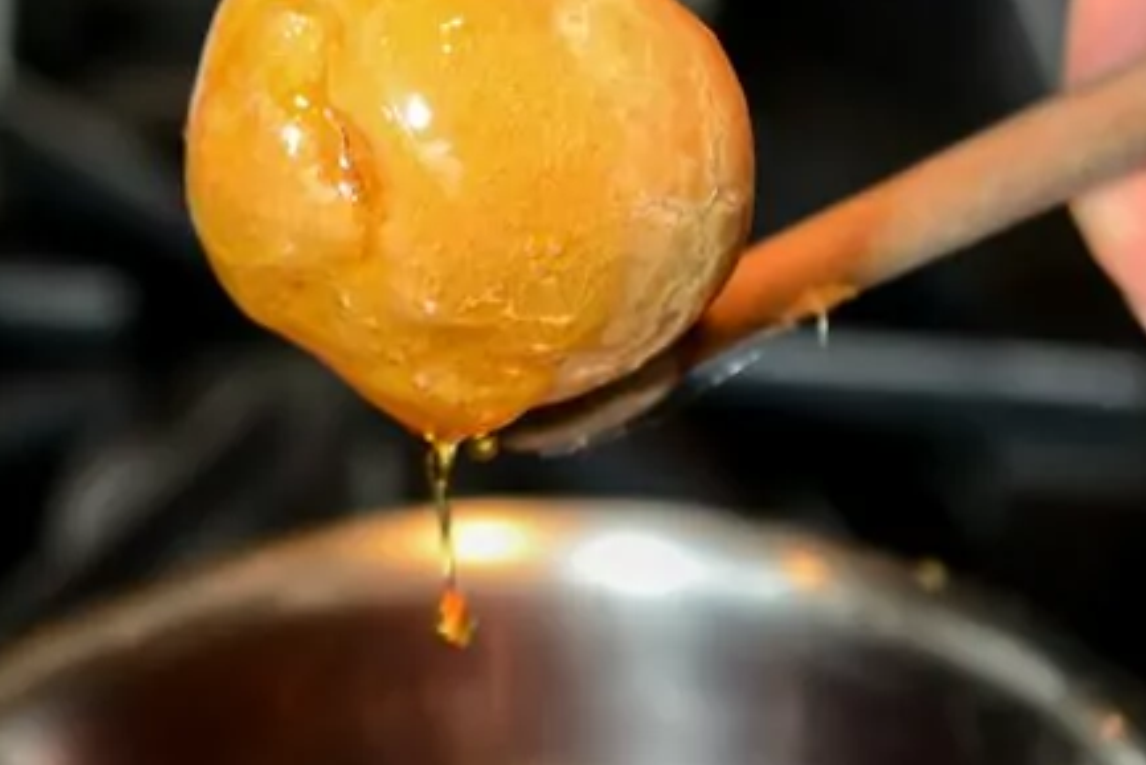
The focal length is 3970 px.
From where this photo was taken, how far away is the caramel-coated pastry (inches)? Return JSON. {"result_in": 10.8}
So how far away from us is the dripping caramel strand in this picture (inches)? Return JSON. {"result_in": 12.3}
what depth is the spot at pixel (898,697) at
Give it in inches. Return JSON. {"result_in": 13.2}
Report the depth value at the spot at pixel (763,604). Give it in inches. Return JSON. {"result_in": 13.4}
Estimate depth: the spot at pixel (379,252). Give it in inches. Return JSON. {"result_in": 11.0}
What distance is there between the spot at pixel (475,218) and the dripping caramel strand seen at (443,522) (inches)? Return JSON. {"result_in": 1.7}
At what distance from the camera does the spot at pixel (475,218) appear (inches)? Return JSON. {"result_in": 10.9}
